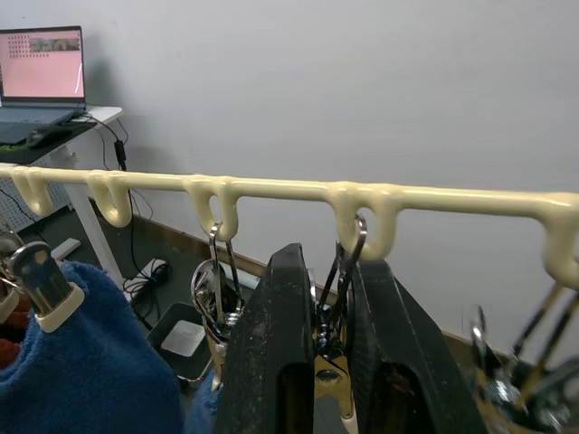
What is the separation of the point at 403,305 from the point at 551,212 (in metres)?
0.034

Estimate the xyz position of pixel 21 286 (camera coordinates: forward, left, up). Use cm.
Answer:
(13.7, 10.4, -2.8)

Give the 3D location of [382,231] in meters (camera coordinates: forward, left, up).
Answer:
(0.077, -0.020, -0.004)

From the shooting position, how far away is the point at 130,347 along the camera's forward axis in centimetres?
19.2

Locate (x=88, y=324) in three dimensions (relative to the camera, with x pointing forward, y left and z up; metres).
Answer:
(0.170, 0.097, -0.053)

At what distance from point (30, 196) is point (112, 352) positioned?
0.097 metres

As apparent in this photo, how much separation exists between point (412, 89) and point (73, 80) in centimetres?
93.1

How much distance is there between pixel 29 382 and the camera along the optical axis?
0.476 feet

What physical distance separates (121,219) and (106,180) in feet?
0.045

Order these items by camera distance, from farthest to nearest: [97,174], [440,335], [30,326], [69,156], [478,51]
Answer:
[69,156] → [478,51] → [30,326] → [97,174] → [440,335]

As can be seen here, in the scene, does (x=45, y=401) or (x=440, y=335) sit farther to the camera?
(x=45, y=401)

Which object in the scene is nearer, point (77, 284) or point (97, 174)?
point (97, 174)

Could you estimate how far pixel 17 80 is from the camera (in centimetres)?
108.0

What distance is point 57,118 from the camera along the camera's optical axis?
3.111 ft

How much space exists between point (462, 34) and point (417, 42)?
0.076 metres

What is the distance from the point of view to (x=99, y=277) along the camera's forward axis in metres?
0.183

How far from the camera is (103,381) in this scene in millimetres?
173

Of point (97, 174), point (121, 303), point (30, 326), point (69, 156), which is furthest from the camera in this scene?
point (69, 156)

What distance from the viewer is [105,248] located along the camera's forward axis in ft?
3.889

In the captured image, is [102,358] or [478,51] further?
[478,51]

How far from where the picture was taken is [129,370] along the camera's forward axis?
185 millimetres

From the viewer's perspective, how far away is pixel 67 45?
100.4cm

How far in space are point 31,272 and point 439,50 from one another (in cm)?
69.7
